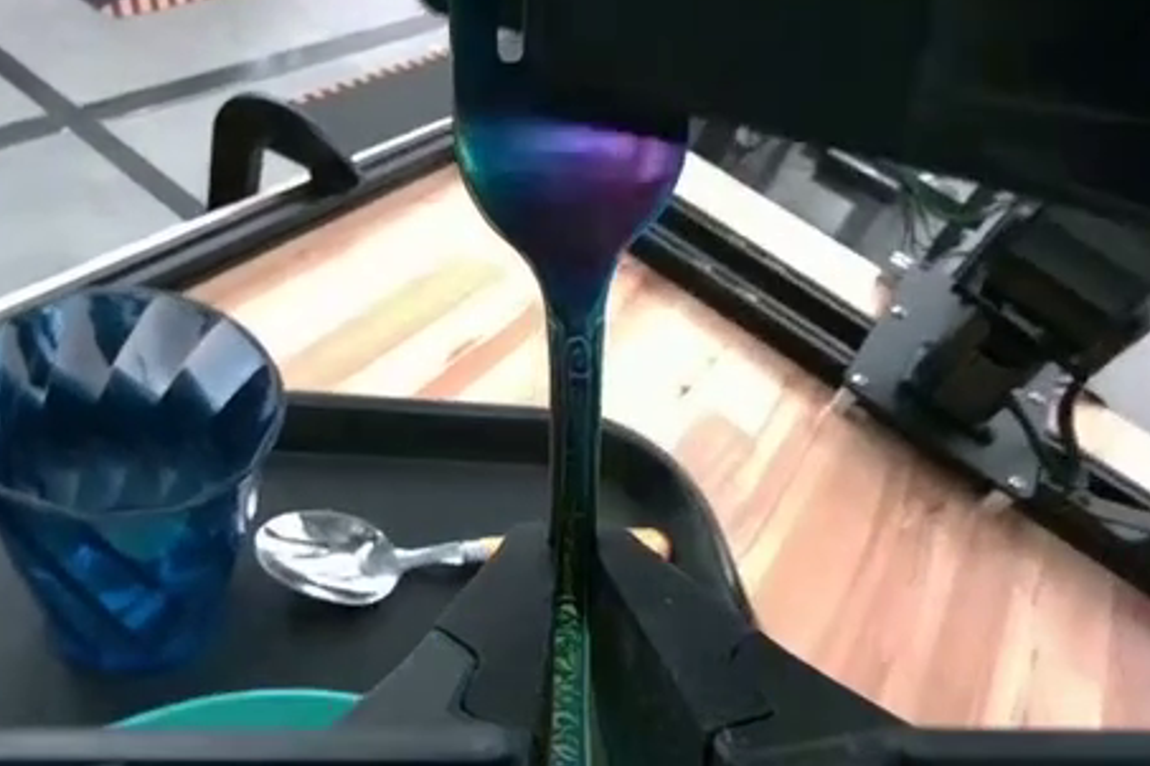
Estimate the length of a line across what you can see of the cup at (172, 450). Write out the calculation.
True size: about 8.8 cm
Opposite edges: (3, 541), (283, 391)
Size in pixels = sqrt((283 - 3)^2 + (541 - 391)^2) = 318 px
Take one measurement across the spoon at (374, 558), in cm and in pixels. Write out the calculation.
True size: about 3.2 cm
Opposite edges: (367, 604), (379, 529)
Size in pixels = sqrt((379 - 367)^2 + (604 - 529)^2) = 76 px
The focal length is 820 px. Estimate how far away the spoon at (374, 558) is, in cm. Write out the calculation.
Depth = focal length * true size / size in pixels = 820 * 3.2 / 76 = 34.5 cm
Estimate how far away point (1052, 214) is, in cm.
43.3
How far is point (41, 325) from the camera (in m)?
0.242
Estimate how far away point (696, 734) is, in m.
0.061
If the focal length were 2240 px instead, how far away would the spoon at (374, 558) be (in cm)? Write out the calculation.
Depth = focal length * true size / size in pixels = 2240 * 3.2 / 76 = 94.3 cm
